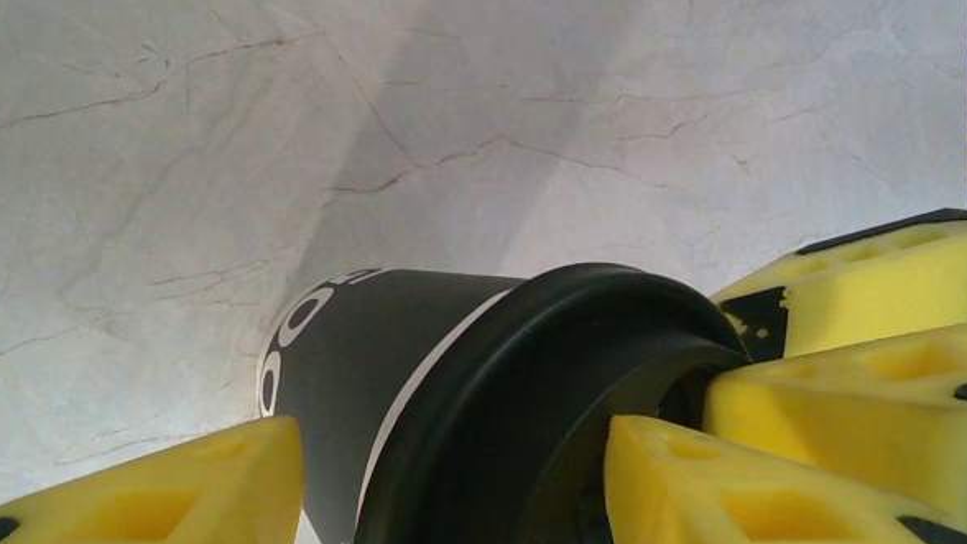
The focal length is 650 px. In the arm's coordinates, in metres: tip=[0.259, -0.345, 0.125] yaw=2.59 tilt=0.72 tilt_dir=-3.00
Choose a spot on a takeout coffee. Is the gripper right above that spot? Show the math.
Takeout coffee: pixel (425, 372)
Going straight down, the gripper lands at: (453, 453)
Error right in the picture ≈ 0.001 m
Error up in the picture ≈ 0.010 m
Picture right, in the arm's axes = (cos(yaw), sin(yaw)) = (cos(2.59), sin(2.59)) = (-0.852, 0.524)
Picture up, in the arm's axes = (-sin(yaw), cos(yaw)) = (-0.524, -0.852)
Move = error right · picture right + error up · picture up = 0.001 · (-0.852, 0.524) + 0.010 · (-0.524, -0.852) = (-0.006, -0.008) m
New position = tip + move = (0.259, -0.345) + (-0.006, -0.008) = (0.253, -0.353) m
Length of the move = √((-0.006)² + (-0.008)²) = 0.010 m
Lined up (within 0.02 m)? 0.010 < 0.02, so yes
